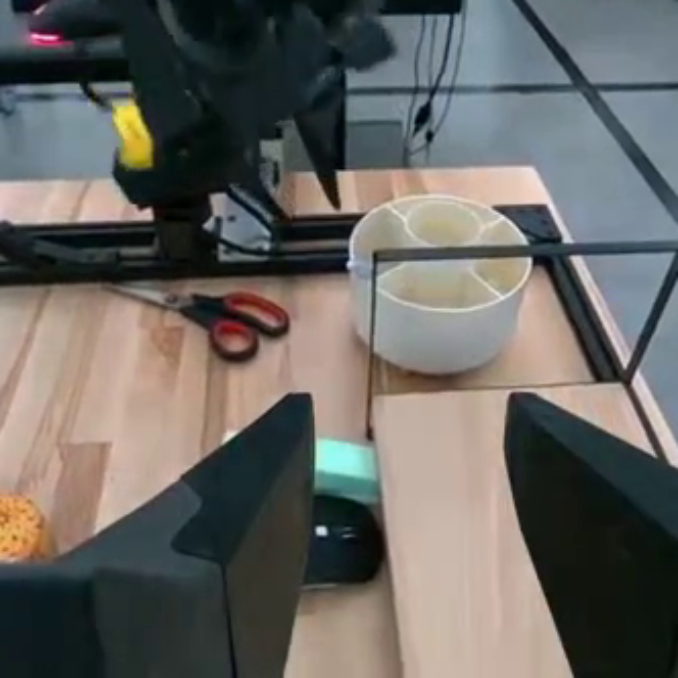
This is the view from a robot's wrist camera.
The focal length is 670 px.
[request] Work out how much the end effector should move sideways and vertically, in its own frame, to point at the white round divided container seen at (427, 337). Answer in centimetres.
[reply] right by 4.8 cm, then down by 14.8 cm
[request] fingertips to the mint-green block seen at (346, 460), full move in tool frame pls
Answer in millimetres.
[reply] left by 15 mm, then down by 203 mm, then forward by 301 mm
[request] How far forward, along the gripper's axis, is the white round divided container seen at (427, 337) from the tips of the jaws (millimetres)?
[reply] about 389 mm
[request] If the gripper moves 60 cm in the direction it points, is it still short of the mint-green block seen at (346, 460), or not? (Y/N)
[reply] N
